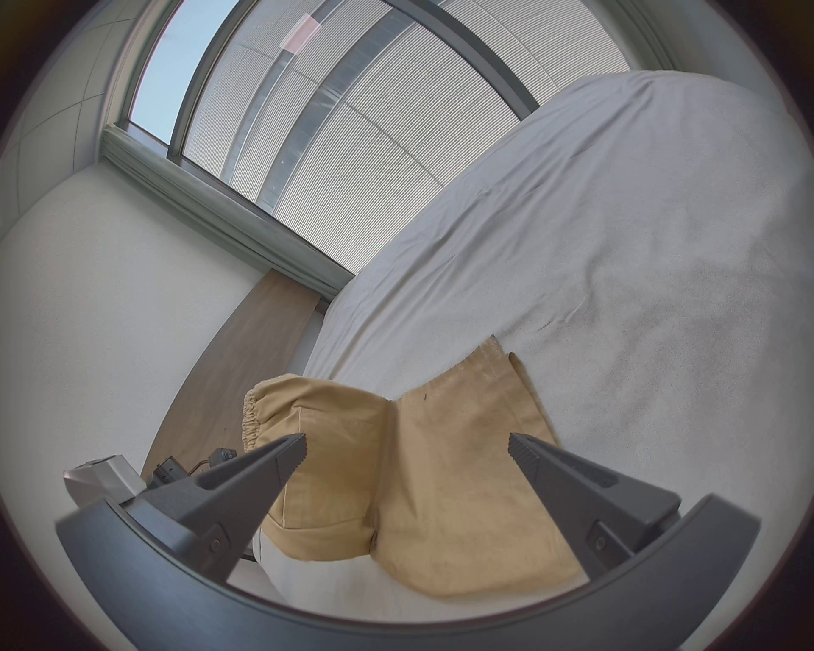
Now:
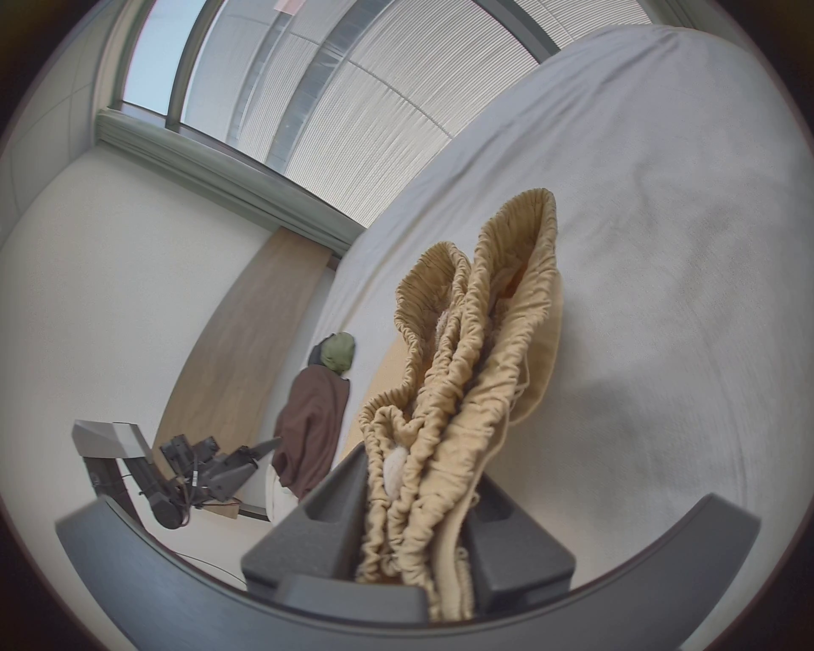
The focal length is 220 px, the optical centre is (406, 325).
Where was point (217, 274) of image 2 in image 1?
[208, 313]
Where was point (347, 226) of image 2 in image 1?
[336, 273]
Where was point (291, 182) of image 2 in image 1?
[284, 226]
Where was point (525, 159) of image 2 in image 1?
[498, 238]
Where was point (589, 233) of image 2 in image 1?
[542, 324]
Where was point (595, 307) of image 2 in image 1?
[540, 391]
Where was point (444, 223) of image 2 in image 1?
[427, 291]
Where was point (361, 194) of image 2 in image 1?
[350, 243]
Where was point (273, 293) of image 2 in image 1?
[262, 335]
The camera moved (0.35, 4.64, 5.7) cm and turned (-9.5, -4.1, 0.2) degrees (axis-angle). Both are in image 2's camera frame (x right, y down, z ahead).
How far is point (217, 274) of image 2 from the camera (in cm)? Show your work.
Match in image 1: (208, 313)
Lens distortion: too large to triangulate
Depth ≈ 92.9 cm
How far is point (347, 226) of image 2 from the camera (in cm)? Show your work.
Match in image 1: (336, 273)
Lens distortion: small
Without the rotation = (336, 273) rotated by (9.5, 4.1, -0.2) degrees = (349, 234)
Parallax in y = 234 - 226 = 8 px, too small to triangulate
Depth ≈ 124.9 cm
